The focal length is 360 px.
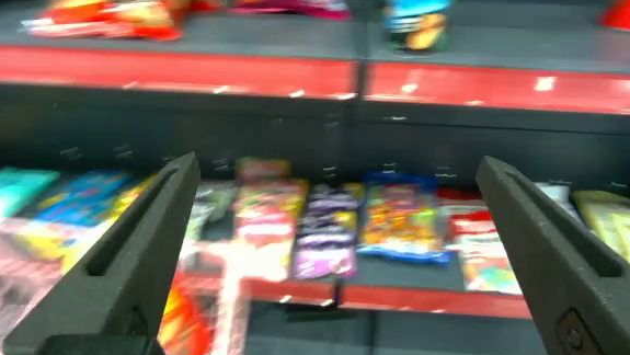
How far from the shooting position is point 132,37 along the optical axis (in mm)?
427

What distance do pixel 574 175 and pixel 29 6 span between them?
112.1cm

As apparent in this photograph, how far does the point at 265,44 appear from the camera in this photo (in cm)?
41.9

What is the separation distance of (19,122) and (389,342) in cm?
108.6

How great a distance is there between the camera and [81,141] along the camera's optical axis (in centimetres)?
84.9

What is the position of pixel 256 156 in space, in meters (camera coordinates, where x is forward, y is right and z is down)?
(0.845, -0.137, -0.049)

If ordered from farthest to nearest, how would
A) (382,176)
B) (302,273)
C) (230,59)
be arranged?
(382,176)
(302,273)
(230,59)

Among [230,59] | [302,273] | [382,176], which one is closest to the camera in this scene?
[230,59]

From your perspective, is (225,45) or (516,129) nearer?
(225,45)

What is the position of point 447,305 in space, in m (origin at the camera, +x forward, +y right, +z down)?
(0.647, 0.246, 0.237)

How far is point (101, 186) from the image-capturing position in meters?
0.817

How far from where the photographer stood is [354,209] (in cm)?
76.1

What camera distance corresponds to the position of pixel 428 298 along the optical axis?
25.30 inches

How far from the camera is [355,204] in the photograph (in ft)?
2.524

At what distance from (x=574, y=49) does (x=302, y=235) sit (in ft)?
1.710

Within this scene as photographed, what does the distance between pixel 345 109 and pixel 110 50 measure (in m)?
0.447

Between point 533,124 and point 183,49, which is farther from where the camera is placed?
point 533,124

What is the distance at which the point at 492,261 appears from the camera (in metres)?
0.660

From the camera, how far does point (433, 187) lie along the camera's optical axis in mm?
796

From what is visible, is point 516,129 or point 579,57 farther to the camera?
point 516,129

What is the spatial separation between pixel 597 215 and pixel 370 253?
1.717 feet

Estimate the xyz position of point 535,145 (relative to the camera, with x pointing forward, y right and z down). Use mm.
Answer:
(786, 493, -72)

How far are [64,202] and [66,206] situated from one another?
0.059 feet
